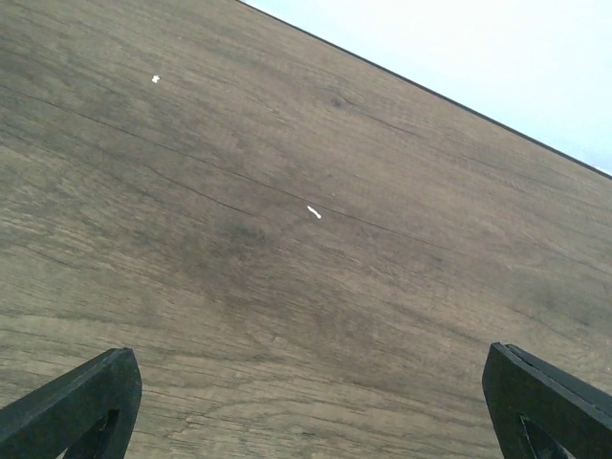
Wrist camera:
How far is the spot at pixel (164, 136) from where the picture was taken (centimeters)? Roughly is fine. It's roughly 31 centimeters from the lens.
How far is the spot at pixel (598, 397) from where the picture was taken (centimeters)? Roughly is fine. It's roughly 6 centimeters from the lens.
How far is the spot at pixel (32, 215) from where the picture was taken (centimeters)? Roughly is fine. It's roughly 24 centimeters from the lens.
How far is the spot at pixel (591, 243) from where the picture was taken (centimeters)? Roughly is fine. It's roughly 43 centimeters from the lens.
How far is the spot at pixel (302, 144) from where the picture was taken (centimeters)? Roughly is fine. It's roughly 35 centimeters from the lens.
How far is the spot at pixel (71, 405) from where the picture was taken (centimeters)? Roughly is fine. It's roughly 7 centimeters from the lens.
